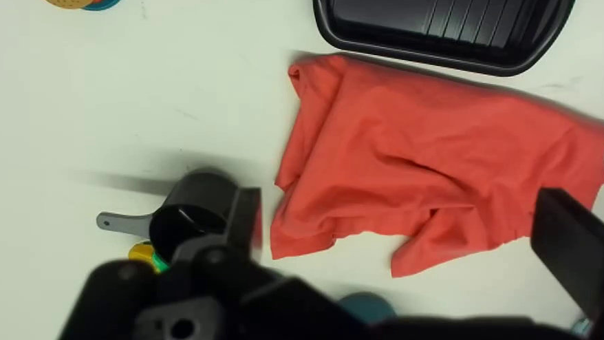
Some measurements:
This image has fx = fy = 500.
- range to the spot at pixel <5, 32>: 58.0 centimetres
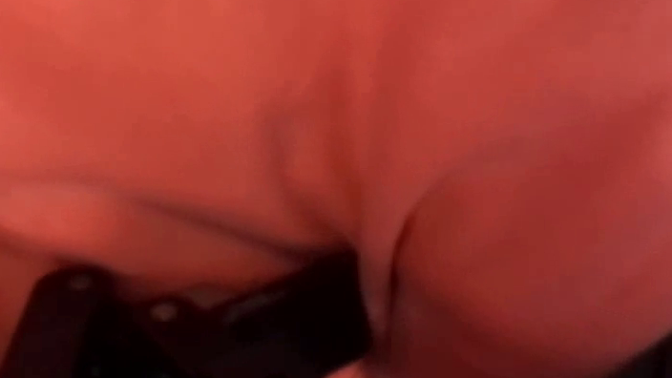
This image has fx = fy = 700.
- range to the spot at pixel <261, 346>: 10.4 centimetres
